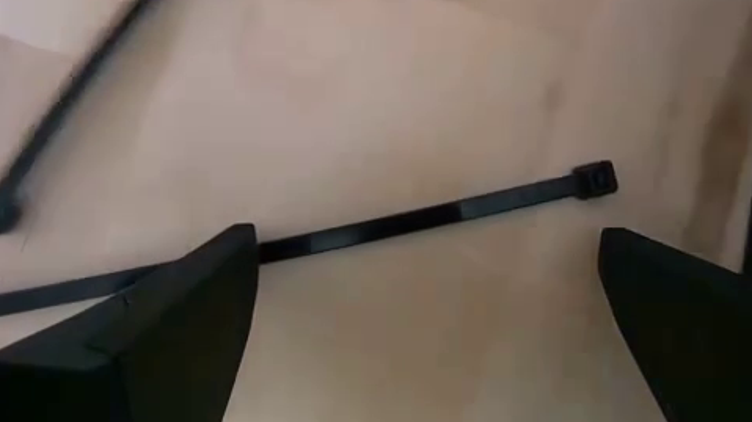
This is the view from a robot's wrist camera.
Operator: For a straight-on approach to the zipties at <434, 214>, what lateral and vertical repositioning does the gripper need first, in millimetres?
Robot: 1 mm left, 7 mm up
